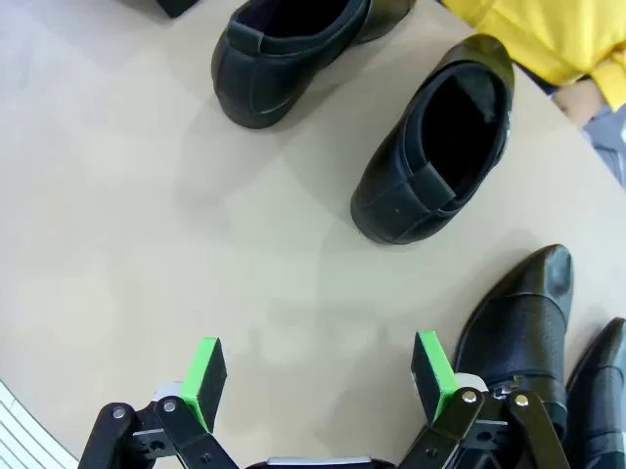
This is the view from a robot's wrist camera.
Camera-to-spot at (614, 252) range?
The camera sees the spot at (614, 252) at a depth of 323 mm.
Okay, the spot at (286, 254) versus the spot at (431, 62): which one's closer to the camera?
Of the spot at (286, 254) and the spot at (431, 62), the camera is closer to the spot at (286, 254).
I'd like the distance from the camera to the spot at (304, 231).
The spot at (304, 231) is at a depth of 269 mm.
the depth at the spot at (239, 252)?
The distance between the lens and the spot at (239, 252) is 259 mm.
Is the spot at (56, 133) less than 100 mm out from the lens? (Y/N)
N
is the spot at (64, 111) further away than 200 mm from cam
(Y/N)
Y
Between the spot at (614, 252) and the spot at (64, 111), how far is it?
In the real scene, the spot at (64, 111) and the spot at (614, 252) are separated by 616 mm, point to point.
